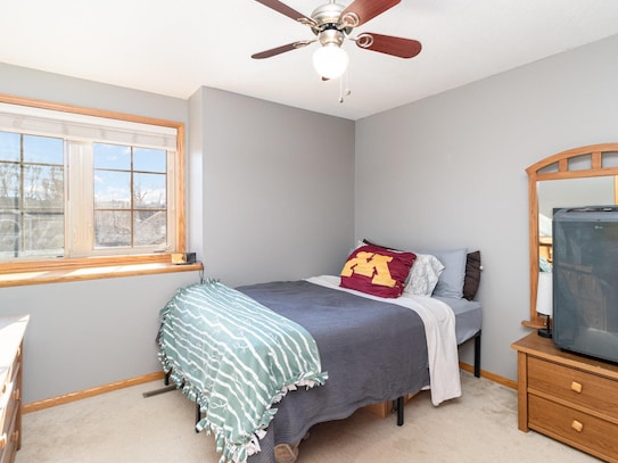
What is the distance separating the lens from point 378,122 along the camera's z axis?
12.6ft

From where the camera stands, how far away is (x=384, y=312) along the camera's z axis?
235 centimetres

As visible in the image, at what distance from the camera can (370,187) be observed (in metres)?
3.98

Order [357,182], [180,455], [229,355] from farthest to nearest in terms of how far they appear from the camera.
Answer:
[357,182]
[180,455]
[229,355]

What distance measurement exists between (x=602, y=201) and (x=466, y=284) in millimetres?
1084

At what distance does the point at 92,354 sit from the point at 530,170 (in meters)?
3.54

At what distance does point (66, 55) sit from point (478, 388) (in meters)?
3.90

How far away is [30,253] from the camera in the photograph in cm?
280

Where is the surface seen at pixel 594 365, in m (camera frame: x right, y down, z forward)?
(1.57, 0.74, 1.95)

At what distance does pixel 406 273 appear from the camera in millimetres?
2855

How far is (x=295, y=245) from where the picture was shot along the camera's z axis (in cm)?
368

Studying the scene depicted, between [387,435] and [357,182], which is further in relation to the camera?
[357,182]

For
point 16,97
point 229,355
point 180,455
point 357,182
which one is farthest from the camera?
point 357,182

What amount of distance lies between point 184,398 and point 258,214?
1.67 metres

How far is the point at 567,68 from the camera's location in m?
2.45

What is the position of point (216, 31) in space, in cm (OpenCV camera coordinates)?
(-56, -123, 217)

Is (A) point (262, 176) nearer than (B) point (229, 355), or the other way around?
(B) point (229, 355)

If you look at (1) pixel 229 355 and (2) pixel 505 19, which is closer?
(1) pixel 229 355

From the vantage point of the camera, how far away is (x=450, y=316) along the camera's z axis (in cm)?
258

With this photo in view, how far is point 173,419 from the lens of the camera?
2387 mm

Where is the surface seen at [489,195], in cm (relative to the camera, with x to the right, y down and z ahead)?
(149, -30, 293)

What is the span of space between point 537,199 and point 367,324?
1574 mm

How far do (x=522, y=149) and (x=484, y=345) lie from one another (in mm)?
1606
